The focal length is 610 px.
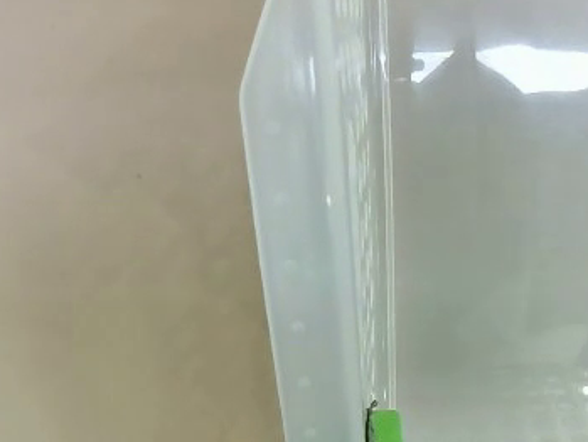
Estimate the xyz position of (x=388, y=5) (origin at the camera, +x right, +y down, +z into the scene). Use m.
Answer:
(0.023, -0.054, 0.145)

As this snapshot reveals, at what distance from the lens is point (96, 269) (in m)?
0.191

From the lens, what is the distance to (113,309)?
19.5cm

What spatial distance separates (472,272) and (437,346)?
0.086 feet

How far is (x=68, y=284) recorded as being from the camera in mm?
195

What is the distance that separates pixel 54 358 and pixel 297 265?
15.2 centimetres

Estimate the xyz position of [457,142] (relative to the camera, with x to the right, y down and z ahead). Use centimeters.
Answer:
(4.2, -2.1, 15.4)

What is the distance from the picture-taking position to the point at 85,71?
16.9 centimetres

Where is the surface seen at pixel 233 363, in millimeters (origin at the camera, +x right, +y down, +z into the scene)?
(-20, 46, 195)

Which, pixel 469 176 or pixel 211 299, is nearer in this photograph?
pixel 469 176

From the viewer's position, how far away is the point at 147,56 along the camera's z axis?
165mm

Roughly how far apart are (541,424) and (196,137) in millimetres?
139

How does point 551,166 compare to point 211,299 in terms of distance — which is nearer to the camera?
point 551,166

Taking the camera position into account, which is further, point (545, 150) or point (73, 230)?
point (73, 230)

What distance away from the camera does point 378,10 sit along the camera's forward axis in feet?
0.479

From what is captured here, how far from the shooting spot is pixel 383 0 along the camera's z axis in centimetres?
14.5

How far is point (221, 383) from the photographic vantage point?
0.198 metres

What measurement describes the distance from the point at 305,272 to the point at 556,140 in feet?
0.305

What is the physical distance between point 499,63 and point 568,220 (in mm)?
47

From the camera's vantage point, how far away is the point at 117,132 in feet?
0.572

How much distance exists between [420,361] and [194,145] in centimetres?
9.2
